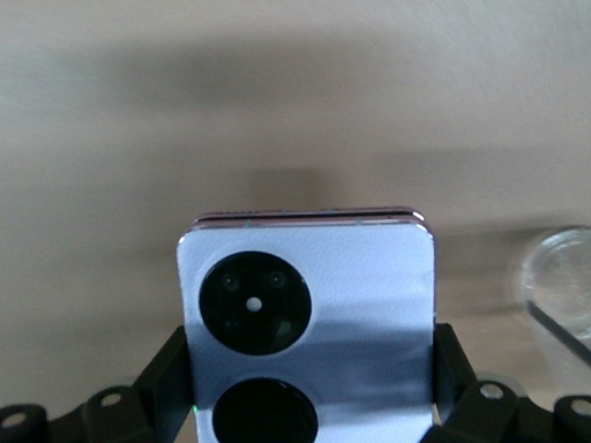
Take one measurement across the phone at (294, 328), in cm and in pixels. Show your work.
Physical size ≈ 7.3 cm
Edge pixels: (186, 328), (433, 328)
Size in pixels = 433 - 186 = 247 px
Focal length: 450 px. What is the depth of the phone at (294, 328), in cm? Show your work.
Distance from the camera = focal length × physical size / size in pixels = 450 × 7.3 / 247 = 13.3 cm
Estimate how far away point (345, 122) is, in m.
0.21
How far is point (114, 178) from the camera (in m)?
0.23
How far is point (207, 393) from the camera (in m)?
0.13
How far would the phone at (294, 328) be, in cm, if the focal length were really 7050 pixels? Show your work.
Distance from the camera = focal length × physical size / size in pixels = 7050 × 7.3 / 247 = 208.4 cm
